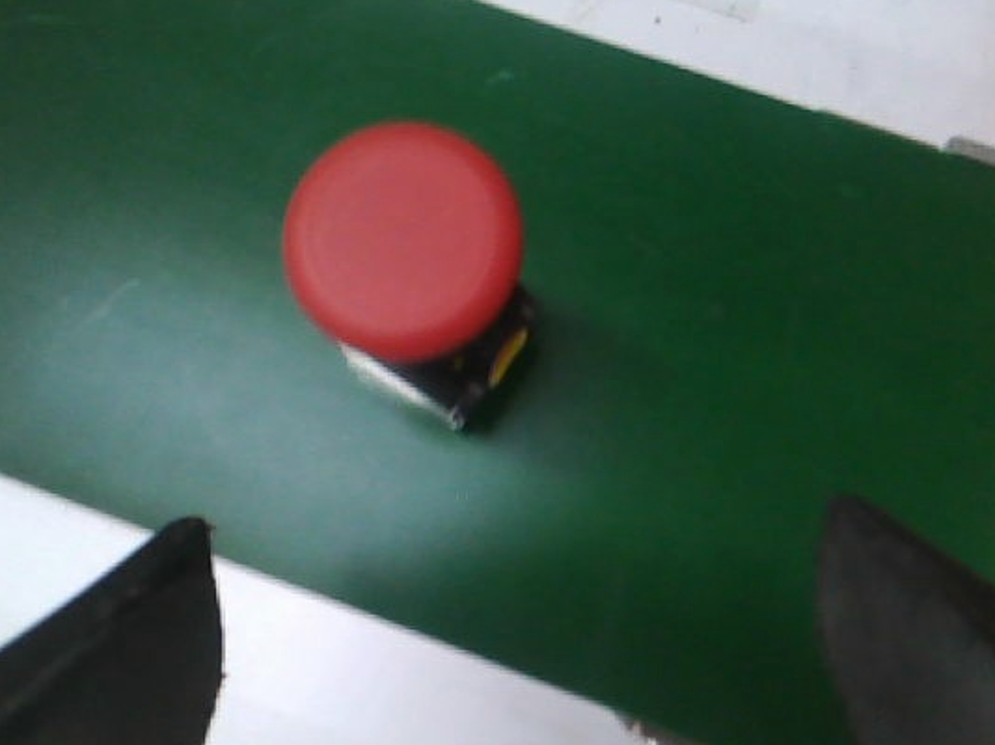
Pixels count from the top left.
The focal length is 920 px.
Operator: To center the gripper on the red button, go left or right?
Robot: left
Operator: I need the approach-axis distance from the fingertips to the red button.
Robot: 0.04m
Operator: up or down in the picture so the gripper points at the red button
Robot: up
